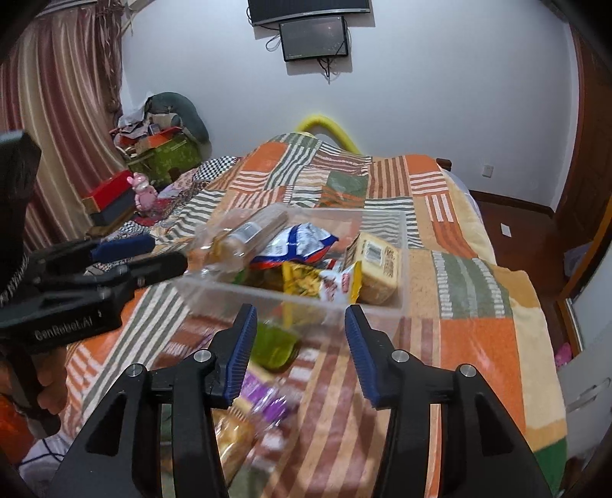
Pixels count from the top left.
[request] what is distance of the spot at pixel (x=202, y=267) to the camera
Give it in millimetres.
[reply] 243
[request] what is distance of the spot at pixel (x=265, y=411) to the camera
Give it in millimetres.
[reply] 160
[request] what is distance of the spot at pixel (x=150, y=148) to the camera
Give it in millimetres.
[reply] 1231
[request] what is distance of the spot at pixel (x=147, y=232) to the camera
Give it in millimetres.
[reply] 721
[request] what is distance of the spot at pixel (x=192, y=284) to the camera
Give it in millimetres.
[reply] 234
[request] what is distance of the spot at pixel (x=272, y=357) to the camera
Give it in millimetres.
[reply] 200
